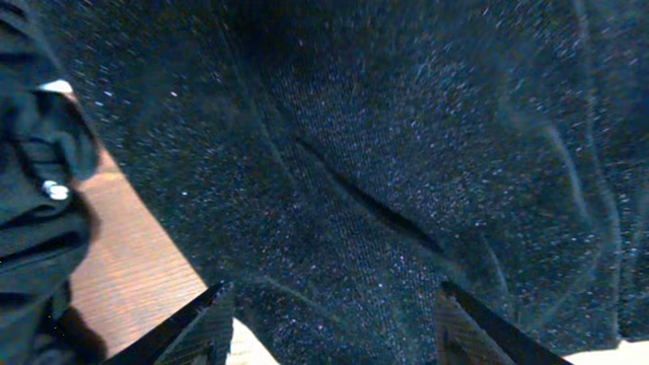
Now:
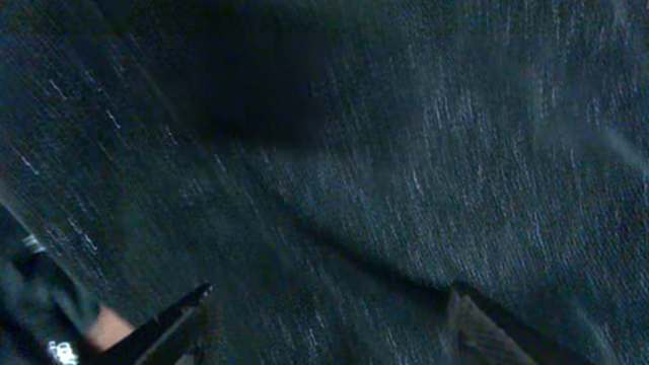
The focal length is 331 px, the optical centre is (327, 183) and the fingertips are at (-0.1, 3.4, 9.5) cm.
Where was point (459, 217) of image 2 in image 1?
[422, 155]
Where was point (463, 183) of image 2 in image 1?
[433, 129]
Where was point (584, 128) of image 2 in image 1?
[534, 112]
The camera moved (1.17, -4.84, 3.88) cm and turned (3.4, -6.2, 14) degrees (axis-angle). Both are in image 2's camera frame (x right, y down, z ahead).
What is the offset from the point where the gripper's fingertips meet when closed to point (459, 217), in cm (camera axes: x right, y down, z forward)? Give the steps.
Same point in image 1: (422, 155)
Lens distortion: small
With the camera's turn undone = (422, 155) rotated by (-3.4, 6.2, -14) degrees = (454, 147)
Parallax in y = 147 − 217 = -70 px
Pixels from centre = 147 − 183 = -36 px
Depth = (focal length × move down − pixels from centre × move ahead) ÷ parallax = (331 × (-4.84) − (-36) × 3.88) ÷ (-70) = (-1602.04 − (-139.68)) ÷ (-70) = -1462.36 ÷ (-70) = 20.9 cm
Right of the camera = (x − centre x) × depth ÷ focal length = (459 − 327) × 20.9 ÷ 331 = 8.3 cm
Down from the camera = (y − centre y) × depth ÷ focal length = (217 − 183) × 20.9 ÷ 331 = 2.1 cm
From the fingertips = (right, down, depth) − fingertips = (8.3, 2.1, 20.9) − (-0.1, 3.4, 9.5) = (8.4, -1.3, 11.4) cm
Is that point where the fingertips would close? no
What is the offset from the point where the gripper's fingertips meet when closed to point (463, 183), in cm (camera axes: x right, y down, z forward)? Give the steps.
Same point in image 1: (433, 129)
Lens distortion: small
With the camera's turn undone = (433, 129) rotated by (-3.4, 6.2, -14) degrees = (458, 118)
Parallax in y = 118 − 183 = -65 px
Pixels from centre = 118 − 183 = -65 px
Depth = (focal length × move down − pixels from centre × move ahead) ÷ parallax = (331 × (-4.84) − (-65) × 3.88) ÷ (-65) = (-1602.04 − (-252.2)) ÷ (-65) = -1349.84 ÷ (-65) = 20.8 cm
Right of the camera = (x − centre x) × depth ÷ focal length = (463 − 327) × 20.8 ÷ 331 = 8.5 cm
Down from the camera = (y − centre y) × depth ÷ focal length = (183 − 183) × 20.8 ÷ 331 = 0.0 cm
From the fingertips = (right, down, depth) − fingertips = (8.5, 0.0, 20.8) − (-0.1, 3.4, 9.5) = (8.6, -3.4, 11.3) cm
Is that point where the fingertips would close? no
